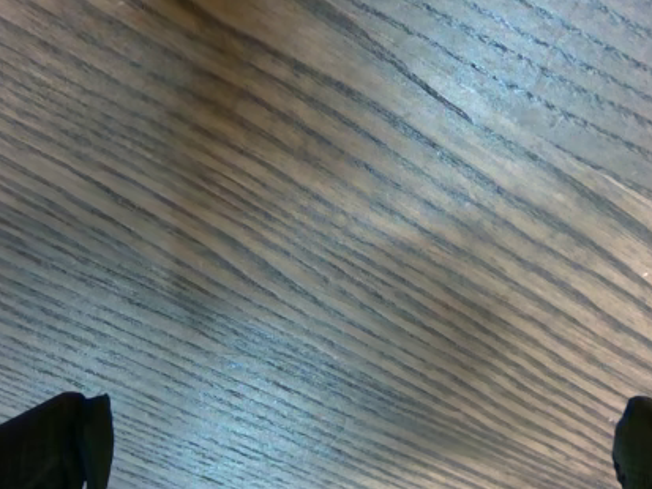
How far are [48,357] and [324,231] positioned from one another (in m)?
0.075

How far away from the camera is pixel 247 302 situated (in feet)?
0.413

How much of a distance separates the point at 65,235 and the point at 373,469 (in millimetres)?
100

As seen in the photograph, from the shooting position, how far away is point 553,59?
112 millimetres

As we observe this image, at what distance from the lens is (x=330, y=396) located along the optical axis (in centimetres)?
13.5

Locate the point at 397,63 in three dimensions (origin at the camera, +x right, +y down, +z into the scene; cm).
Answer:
(1.6, -3.9, 11.1)

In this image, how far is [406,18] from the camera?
108mm

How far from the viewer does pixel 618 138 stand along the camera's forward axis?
0.385ft

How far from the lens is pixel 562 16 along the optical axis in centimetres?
10.9

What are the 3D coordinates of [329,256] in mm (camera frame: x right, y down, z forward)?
(1, 3, 123)

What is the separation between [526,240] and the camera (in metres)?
0.124

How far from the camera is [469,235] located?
0.123 metres

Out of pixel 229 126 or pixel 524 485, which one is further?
pixel 524 485

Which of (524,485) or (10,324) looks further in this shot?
(524,485)

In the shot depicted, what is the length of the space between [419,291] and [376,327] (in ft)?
0.047

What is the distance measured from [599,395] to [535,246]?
0.049 meters

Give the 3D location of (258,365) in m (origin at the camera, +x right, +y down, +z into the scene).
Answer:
(-0.017, 0.031, 0.131)

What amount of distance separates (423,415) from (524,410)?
2.8 cm

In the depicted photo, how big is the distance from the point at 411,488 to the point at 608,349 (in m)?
0.067

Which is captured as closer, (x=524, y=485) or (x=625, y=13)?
(x=625, y=13)

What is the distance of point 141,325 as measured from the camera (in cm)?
12.7
